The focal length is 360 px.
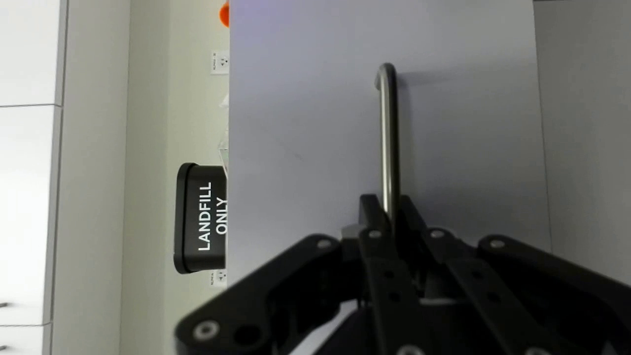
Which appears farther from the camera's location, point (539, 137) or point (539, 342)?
point (539, 137)

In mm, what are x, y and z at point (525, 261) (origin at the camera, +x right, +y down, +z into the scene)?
(63, 25, 111)

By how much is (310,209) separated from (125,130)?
1.043 m

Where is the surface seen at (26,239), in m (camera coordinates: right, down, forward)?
(-0.601, 0.126, 0.746)

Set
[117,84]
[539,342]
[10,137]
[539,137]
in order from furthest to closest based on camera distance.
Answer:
[117,84] → [10,137] → [539,137] → [539,342]

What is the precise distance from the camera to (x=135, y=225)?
102.7 centimetres

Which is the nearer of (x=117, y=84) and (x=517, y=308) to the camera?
(x=517, y=308)

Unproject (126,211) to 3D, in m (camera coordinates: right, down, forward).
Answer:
(-0.548, 0.093, 1.031)

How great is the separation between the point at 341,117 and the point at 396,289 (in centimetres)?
10.7

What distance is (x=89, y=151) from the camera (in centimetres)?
88.8

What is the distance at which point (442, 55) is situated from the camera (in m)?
0.178

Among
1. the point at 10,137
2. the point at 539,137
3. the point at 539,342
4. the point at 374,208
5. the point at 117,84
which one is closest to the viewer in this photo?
the point at 539,342

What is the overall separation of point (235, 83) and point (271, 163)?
0.045 meters

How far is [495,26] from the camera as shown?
177 mm

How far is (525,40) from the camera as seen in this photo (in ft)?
0.578

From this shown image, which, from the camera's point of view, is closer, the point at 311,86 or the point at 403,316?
the point at 403,316

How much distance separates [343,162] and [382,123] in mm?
33

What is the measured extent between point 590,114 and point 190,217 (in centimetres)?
56.0

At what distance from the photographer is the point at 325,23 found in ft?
0.598

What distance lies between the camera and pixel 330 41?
18.2cm

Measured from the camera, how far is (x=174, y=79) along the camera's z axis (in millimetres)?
1059

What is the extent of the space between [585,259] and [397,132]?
320 mm

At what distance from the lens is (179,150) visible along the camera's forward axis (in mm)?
1042
